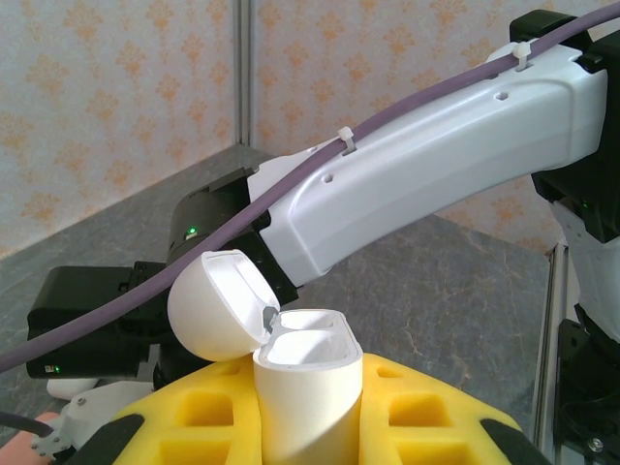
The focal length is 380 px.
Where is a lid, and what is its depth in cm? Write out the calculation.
Pixel: (219, 305)
Opposite edges: (189, 265), (252, 350)
Size in pixels = √((252 - 189)² + (350 - 265)²) = 106 px
Real size ≈ 1.9 cm
Depth = focal length · real size / size in pixels = 380 · 1.9 / 106 = 6.8 cm
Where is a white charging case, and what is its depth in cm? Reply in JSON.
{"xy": [308, 378], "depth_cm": 6.3}
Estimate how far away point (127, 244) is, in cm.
59.9
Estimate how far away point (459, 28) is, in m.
0.625
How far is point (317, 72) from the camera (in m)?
0.790
